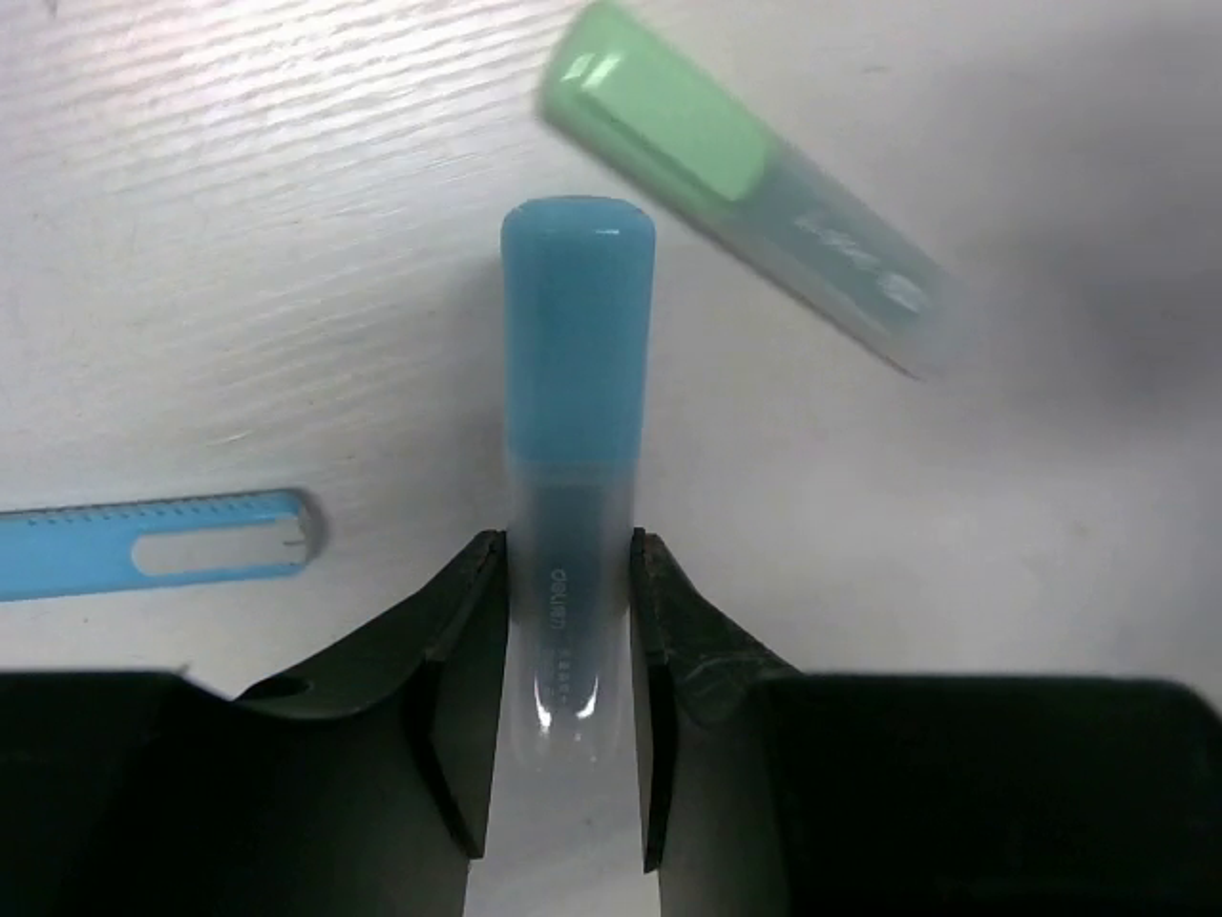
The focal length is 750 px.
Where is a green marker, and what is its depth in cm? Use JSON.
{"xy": [621, 90], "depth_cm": 14.4}
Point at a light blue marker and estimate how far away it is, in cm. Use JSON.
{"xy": [575, 253], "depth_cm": 11.1}
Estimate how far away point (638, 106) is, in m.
0.145
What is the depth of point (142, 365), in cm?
15.4
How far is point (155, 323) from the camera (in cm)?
15.2
